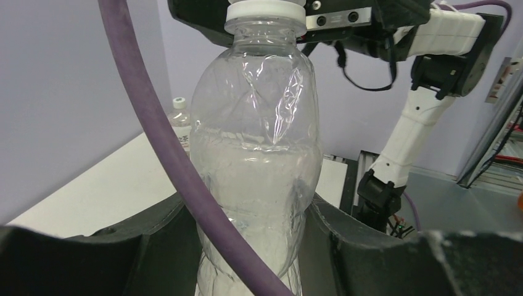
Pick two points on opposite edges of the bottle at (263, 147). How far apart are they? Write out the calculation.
Actual size ≈ 4.9 cm
Edges: (190, 147), (320, 147)
Size in pixels = 320 − 190 = 130 px
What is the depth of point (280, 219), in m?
0.096
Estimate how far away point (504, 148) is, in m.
0.934
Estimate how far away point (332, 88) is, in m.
0.805
